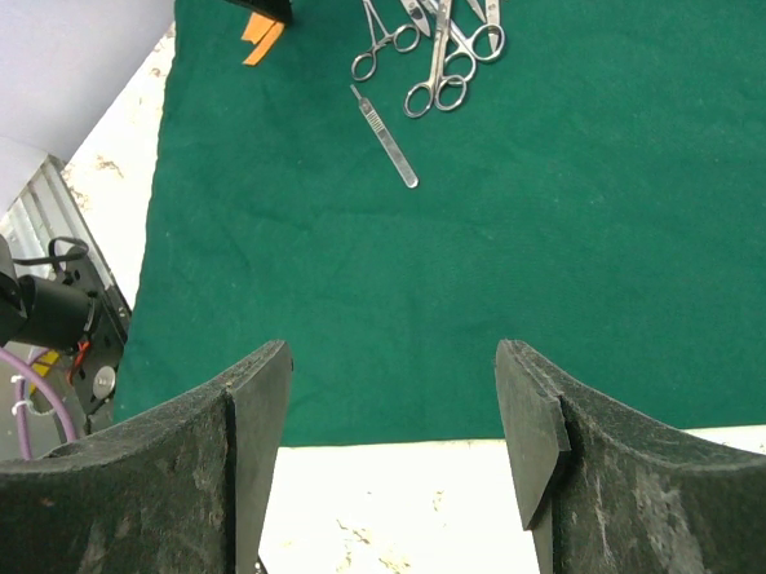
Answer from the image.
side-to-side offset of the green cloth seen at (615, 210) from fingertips right by 124 millimetres
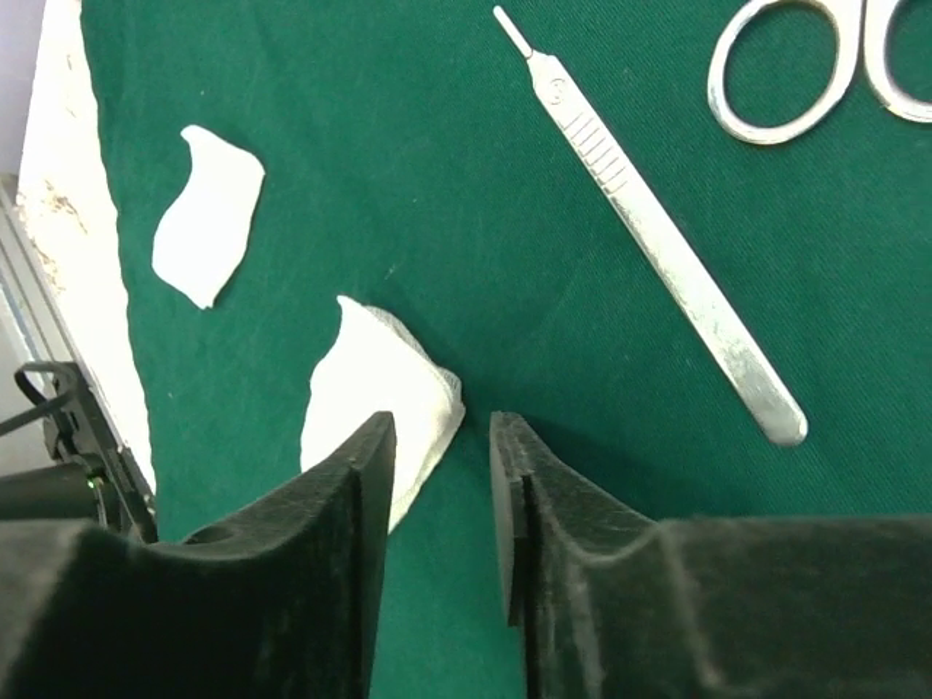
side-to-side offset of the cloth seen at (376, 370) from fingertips left by 21 millimetres
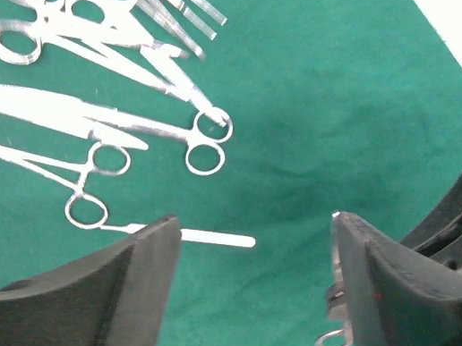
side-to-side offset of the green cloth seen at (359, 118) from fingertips right by 93 millimetres
